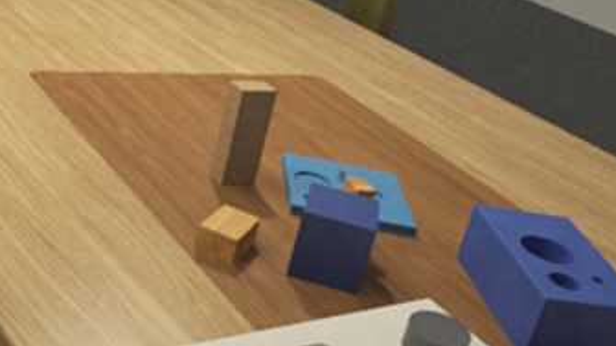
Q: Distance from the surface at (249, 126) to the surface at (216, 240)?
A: approx. 5 inches
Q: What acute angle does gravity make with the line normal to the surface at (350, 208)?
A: approx. 0°
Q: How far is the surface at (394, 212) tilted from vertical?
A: approx. 90°
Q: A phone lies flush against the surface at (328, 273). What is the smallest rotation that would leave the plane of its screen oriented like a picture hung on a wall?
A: approx. 0°
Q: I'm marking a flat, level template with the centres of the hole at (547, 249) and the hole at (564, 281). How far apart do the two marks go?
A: approx. 2 inches
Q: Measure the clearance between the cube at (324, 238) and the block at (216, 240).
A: approx. 1 inch
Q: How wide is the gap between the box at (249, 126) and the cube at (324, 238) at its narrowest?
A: approx. 4 inches
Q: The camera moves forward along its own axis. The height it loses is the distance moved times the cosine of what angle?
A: approx. 67°
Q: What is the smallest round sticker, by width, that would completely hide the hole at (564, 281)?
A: approx. 1 inch
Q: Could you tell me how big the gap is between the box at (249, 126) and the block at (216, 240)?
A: approx. 3 inches
